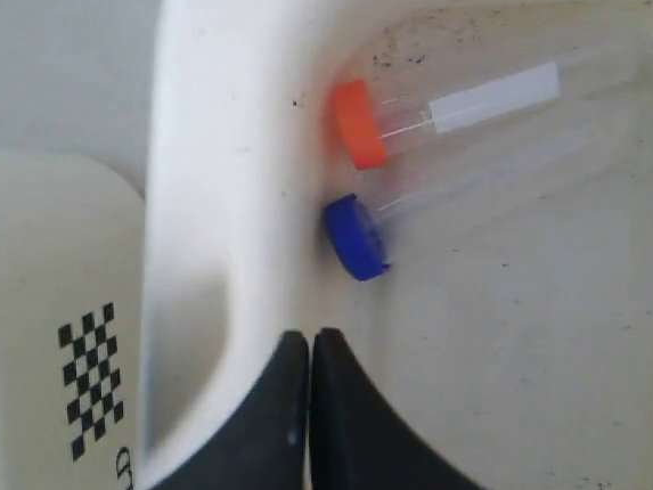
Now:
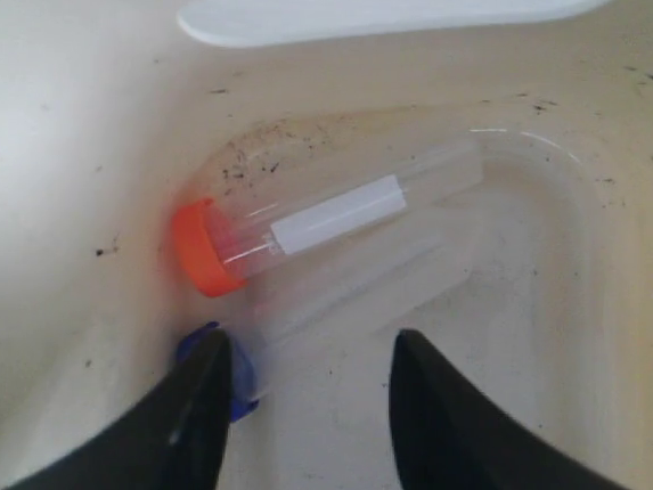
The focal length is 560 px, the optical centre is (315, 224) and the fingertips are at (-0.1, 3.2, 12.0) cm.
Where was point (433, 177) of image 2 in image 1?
[586, 71]
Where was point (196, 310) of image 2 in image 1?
[339, 183]
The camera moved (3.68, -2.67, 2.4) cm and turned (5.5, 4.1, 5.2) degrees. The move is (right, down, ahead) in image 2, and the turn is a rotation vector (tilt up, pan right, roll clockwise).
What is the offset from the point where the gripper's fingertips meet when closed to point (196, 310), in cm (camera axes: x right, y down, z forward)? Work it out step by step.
In image 1: (339, 183)
Lens distortion: small
Corrected for the turn = (339, 183) rotated by (-5.5, -4.1, -5.2) degrees = (298, 237)
Shift in x = 298 - 196 = 102 px
Pixels from centre = 298 - 315 = -17 px
Depth = (focal length · move right - pixels from centre · move ahead) / shift = (560 · 3.68 - (-17) · 2.4) / 102 = (2060.8 - (-40.8)) / 102 = 2101.6 / 102 = 20.6 cm
Right of the camera = (x - centre x) · depth / focal length = (196 - 315) · 20.6 / 560 = -4.4 cm
Down from the camera = (y - centre y) · depth / focal length = (310 - 224) · 20.6 / 560 = 3.2 cm
Offset = (right, down, depth) - fingertips = (-4.4, 3.2, 20.6) - (-0.1, 3.2, 12.0) = (-4.3, 0.0, 8.6) cm
If I closed now, would that point be between the fingertips? no
